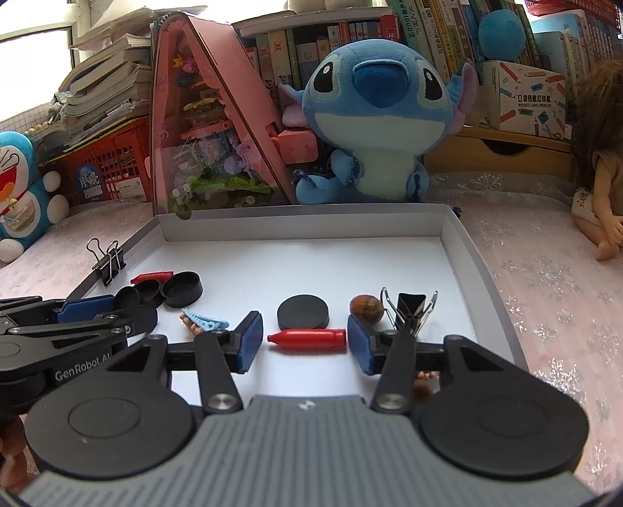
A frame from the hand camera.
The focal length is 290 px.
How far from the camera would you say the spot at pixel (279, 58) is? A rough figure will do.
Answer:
33cm
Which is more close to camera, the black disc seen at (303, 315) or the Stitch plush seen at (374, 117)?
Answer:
The black disc
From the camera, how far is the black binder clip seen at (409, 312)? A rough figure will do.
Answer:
14cm
